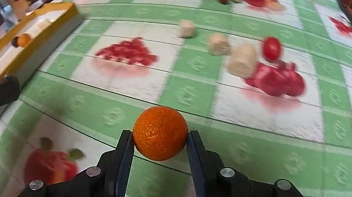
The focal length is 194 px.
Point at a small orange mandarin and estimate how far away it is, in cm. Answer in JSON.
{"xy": [160, 137], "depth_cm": 10.5}
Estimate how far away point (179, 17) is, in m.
0.298
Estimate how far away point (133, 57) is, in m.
0.252
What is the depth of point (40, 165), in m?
0.171
